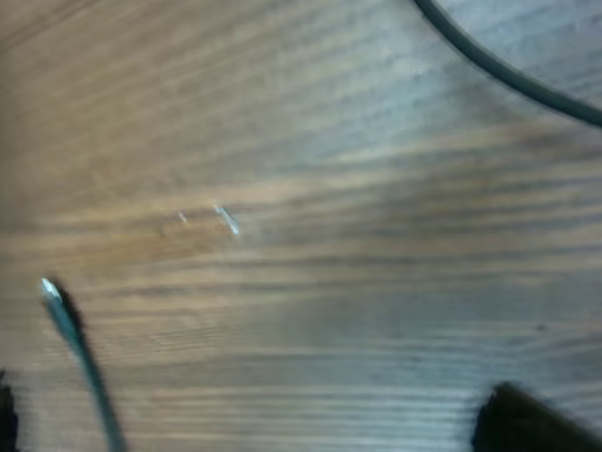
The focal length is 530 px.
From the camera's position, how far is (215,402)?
22.5 cm

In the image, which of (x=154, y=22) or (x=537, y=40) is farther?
(x=154, y=22)

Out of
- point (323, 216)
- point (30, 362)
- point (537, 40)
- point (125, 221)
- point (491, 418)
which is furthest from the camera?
point (30, 362)

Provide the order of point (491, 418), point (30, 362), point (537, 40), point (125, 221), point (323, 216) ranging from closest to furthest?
point (491, 418) → point (537, 40) → point (323, 216) → point (125, 221) → point (30, 362)

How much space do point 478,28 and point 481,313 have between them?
95 mm

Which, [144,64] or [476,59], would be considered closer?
[476,59]

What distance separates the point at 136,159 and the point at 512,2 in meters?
0.149

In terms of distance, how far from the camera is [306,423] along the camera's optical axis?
215mm

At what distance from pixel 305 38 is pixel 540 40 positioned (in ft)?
0.250

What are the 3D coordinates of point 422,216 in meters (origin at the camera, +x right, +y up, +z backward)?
(0.042, 0.003, -0.189)

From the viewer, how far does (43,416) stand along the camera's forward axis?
254mm

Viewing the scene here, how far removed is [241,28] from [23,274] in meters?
0.154

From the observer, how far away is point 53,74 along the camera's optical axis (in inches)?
8.64

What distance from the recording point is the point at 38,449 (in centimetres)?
25.9

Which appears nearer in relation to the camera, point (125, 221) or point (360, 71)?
point (360, 71)

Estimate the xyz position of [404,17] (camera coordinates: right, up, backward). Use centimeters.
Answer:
(3.5, 7.0, -17.9)

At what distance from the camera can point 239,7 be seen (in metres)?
0.193

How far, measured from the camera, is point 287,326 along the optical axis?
0.689 ft

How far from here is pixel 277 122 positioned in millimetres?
197

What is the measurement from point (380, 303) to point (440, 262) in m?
0.027

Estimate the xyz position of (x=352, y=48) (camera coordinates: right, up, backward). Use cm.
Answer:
(1.8, 6.2, -18.5)

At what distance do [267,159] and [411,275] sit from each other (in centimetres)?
6.8

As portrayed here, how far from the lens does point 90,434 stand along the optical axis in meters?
0.248
